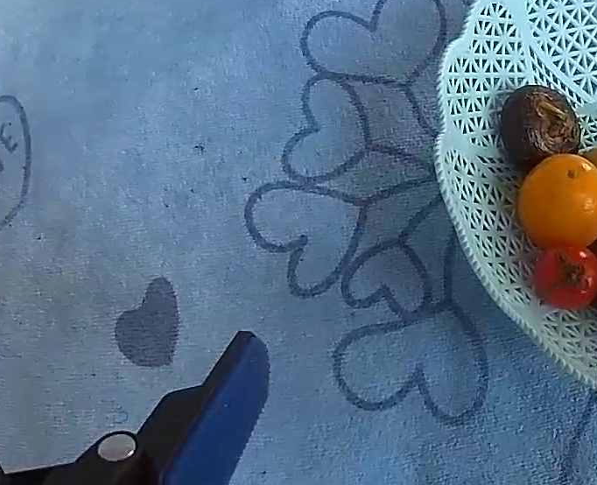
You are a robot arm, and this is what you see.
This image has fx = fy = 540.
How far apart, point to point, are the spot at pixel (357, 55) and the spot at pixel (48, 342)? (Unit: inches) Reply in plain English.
About 7.9 inches, straight-line.

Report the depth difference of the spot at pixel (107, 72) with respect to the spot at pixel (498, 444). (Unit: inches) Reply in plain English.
2.8 inches behind.

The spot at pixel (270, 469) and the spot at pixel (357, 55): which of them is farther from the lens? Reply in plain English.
The spot at pixel (357, 55) sits farther back.

